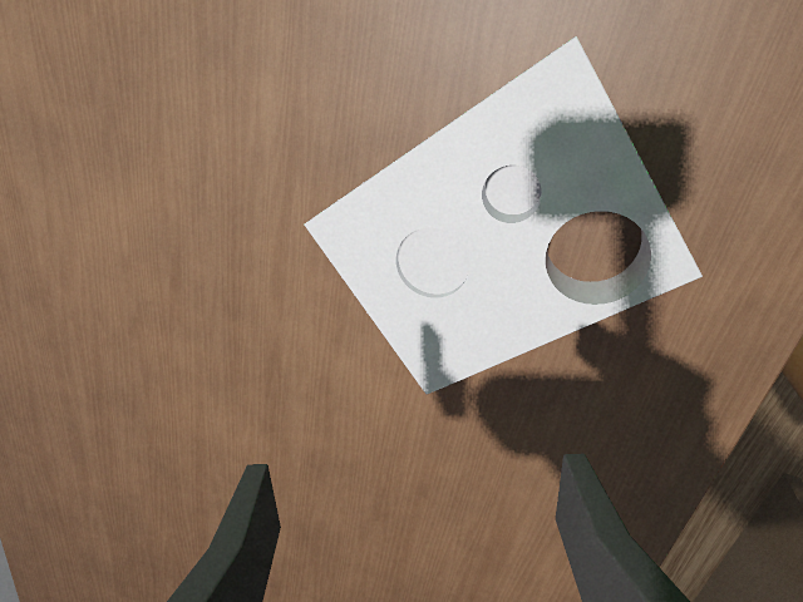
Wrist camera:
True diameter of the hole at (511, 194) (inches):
1.2
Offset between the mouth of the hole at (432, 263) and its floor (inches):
0.2
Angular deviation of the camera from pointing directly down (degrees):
30
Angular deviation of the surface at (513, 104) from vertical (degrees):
90
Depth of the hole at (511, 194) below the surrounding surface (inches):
0.6
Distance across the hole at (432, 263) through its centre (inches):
1.7
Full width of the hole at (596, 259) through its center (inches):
2.1
